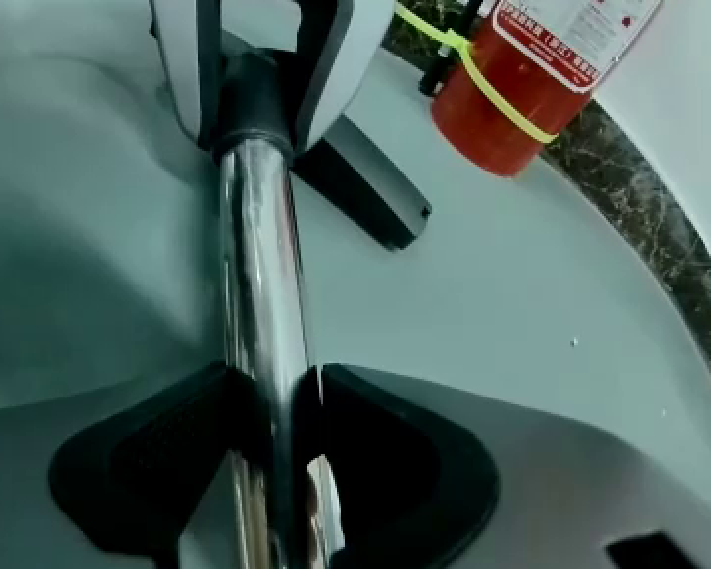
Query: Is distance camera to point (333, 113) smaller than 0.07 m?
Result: no
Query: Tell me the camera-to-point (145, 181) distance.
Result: Relative to the camera, point (145, 181) sits at a depth of 0.149 m.
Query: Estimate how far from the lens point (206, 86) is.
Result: Relative to the camera, point (206, 86) sits at a depth of 0.096 m.
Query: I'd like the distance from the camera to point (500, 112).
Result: The distance from the camera to point (500, 112) is 0.251 m.
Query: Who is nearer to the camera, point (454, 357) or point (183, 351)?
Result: Weighing point (454, 357) against point (183, 351) for camera distance, the nearer is point (183, 351).
